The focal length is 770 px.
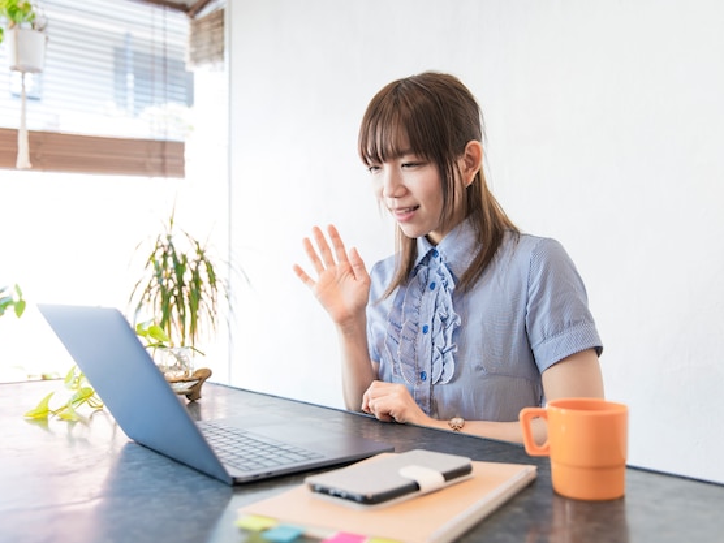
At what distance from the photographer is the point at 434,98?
152 cm

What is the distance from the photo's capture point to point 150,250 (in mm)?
3975

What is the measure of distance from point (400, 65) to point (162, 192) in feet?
5.43

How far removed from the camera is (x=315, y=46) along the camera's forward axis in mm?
3512

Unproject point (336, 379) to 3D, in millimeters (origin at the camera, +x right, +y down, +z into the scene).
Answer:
(-112, 475, 3372)

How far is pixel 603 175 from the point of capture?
2.37 metres

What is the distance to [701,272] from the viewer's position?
2.13 metres

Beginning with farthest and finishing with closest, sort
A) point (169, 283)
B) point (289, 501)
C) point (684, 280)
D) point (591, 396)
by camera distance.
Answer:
point (169, 283) → point (684, 280) → point (591, 396) → point (289, 501)

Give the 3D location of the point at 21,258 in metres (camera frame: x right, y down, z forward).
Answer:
(-1.63, -0.06, 3.65)

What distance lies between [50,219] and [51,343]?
0.61 metres

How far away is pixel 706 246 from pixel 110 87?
117 inches

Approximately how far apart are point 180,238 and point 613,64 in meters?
2.55

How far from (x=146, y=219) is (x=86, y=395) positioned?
2815 millimetres

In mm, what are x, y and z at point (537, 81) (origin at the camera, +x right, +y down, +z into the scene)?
(582, -632, 2555)

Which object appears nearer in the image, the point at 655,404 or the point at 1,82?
the point at 655,404

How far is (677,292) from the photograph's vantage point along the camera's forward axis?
219cm

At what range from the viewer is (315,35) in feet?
11.5

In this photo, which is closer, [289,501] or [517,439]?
[289,501]

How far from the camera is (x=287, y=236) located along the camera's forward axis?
12.0 feet

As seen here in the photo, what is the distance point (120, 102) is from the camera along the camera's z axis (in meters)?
3.94

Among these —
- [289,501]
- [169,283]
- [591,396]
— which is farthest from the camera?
[169,283]

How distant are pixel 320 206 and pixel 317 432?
7.86 ft

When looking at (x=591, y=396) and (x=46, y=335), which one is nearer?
(x=591, y=396)
